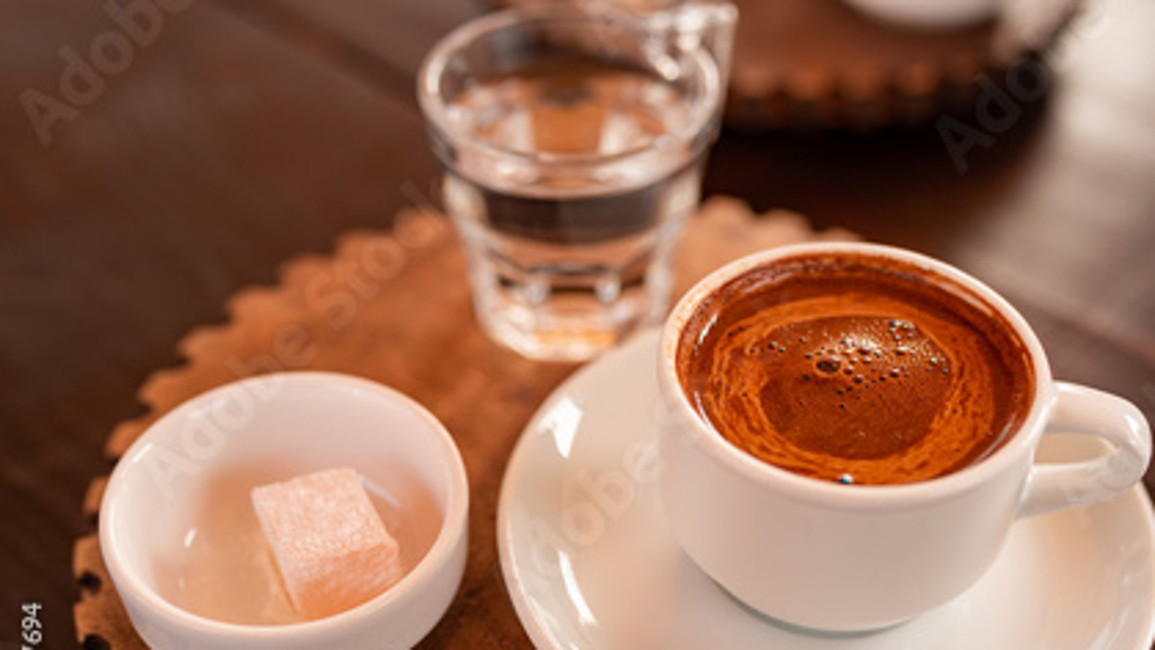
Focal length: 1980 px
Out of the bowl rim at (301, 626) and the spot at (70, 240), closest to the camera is the bowl rim at (301, 626).
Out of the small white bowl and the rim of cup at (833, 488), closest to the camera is the rim of cup.
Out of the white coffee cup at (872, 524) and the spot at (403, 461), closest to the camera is the white coffee cup at (872, 524).
